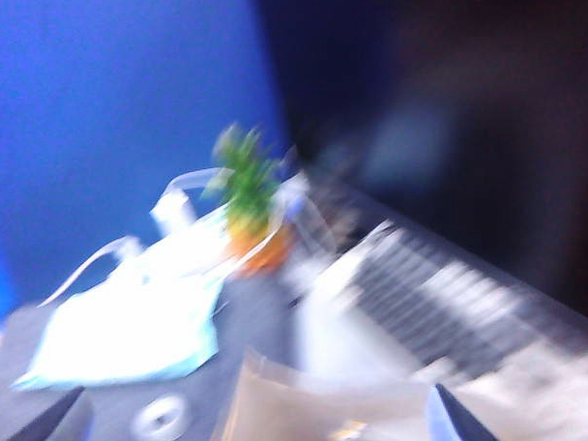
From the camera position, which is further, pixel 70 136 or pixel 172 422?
pixel 70 136

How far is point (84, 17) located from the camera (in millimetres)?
533

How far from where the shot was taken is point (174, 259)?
27.61 inches

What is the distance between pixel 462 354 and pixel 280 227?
0.285 meters

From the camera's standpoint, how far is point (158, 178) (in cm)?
68.0

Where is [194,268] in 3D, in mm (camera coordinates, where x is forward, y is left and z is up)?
(695, 156, -75)

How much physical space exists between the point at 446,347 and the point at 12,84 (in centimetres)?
58.7

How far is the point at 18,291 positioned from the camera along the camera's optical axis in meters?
0.636

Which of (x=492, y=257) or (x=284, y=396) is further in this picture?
(x=492, y=257)

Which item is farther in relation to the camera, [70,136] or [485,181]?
[70,136]

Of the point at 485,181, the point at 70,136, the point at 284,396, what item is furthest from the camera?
the point at 70,136

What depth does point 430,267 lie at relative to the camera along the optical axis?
0.581 meters

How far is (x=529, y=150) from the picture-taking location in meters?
0.275

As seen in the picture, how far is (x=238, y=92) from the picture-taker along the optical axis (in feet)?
2.260

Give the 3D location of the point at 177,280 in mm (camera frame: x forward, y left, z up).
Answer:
(655, 172, -90)

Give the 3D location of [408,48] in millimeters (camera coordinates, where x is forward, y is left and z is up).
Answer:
(315, -82, 123)

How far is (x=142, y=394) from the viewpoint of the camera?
0.539 metres

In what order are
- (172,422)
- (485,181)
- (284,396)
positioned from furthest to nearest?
(172,422) > (485,181) > (284,396)

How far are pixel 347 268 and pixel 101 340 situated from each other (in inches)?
13.25

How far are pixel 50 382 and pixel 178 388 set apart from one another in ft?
0.503

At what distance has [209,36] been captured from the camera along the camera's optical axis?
2.050 ft

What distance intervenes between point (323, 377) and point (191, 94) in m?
0.434

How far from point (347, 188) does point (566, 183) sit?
0.852ft
